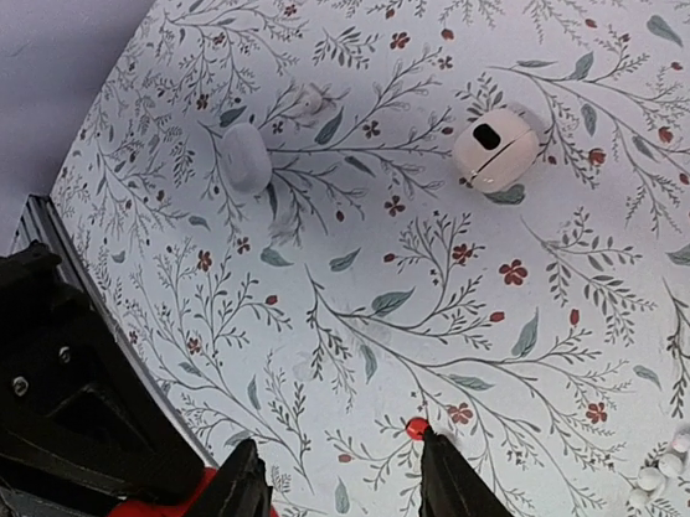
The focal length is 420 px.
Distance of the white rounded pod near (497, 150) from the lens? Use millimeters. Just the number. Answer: 239
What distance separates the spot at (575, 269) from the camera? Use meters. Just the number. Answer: 0.23
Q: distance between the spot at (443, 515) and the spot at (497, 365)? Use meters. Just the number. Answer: 0.19
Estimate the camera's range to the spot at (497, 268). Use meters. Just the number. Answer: 0.26
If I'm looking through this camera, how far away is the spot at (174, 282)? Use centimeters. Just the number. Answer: 38
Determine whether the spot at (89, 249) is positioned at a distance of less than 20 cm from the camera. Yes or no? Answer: No
